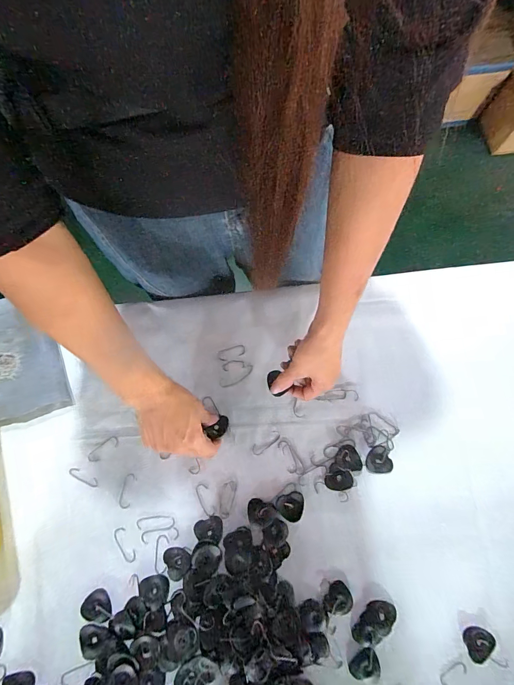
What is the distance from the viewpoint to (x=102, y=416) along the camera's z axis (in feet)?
1.569

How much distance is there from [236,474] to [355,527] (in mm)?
168

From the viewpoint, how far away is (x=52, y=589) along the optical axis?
42.7 centimetres

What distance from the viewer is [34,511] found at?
44.8 cm

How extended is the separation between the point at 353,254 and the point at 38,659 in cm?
57.9

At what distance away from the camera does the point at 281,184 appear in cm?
32.6

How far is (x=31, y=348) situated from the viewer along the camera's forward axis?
469 millimetres

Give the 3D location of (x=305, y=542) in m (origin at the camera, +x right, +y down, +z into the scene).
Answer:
(0.061, 0.254, 0.443)

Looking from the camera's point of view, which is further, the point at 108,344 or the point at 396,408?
the point at 396,408

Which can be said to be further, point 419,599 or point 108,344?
point 419,599

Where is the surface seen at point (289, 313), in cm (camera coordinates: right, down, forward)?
(4.8, -4.2, 51.5)

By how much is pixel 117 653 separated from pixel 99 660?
0.022 meters

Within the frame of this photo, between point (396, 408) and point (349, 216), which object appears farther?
point (396, 408)

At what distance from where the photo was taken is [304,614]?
1.386ft

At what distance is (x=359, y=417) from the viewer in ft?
1.585

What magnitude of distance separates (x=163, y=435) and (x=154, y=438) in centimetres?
1.5

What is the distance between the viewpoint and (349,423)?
48.1 centimetres

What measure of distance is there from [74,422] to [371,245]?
0.432 meters

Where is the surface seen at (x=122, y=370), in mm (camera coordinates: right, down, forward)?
(-136, 28, 352)

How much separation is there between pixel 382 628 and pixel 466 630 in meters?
0.107

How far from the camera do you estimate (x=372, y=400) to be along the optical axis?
48.7 cm
